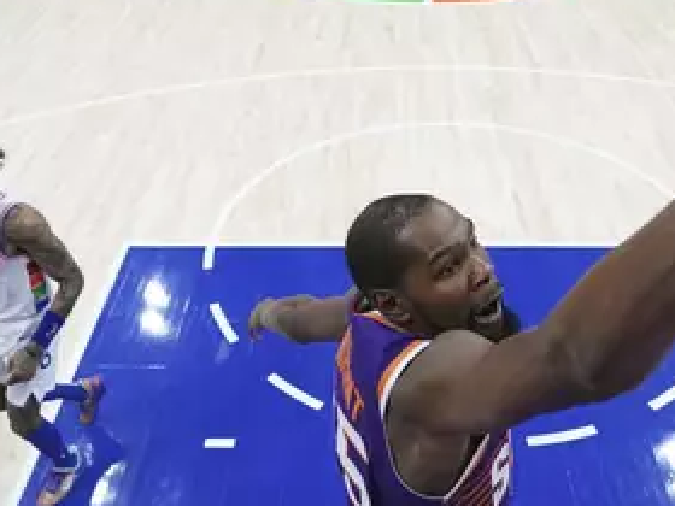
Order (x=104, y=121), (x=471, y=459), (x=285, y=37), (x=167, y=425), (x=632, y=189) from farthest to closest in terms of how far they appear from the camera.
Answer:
(x=285, y=37) > (x=104, y=121) > (x=632, y=189) > (x=167, y=425) > (x=471, y=459)

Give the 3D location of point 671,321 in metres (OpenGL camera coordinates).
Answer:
(0.36, -0.07, -1.00)

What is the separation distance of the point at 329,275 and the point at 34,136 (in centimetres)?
286

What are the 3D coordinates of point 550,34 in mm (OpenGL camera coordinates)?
(1864, 1909, -8356)

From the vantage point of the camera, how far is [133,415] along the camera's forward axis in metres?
4.46

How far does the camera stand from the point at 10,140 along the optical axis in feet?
23.0

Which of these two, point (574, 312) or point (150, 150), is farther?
point (150, 150)

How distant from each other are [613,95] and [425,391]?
6212mm

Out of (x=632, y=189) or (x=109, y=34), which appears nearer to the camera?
(x=632, y=189)

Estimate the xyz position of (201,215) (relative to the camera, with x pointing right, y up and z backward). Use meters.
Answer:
(-0.80, 0.22, -6.01)

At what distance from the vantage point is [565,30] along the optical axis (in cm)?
845

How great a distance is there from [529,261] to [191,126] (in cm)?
293

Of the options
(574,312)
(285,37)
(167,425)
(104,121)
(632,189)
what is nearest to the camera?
(574,312)

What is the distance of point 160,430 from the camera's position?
4.37 m

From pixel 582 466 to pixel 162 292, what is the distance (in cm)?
243

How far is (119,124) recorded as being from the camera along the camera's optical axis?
23.7ft

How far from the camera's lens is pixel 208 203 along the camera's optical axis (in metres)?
6.13

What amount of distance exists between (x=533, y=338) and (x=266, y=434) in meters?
3.23

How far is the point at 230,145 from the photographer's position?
682cm

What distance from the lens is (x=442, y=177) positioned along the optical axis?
6.19 m

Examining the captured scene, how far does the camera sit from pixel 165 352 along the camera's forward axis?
4822 millimetres

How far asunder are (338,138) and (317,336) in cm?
419

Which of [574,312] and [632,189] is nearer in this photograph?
[574,312]
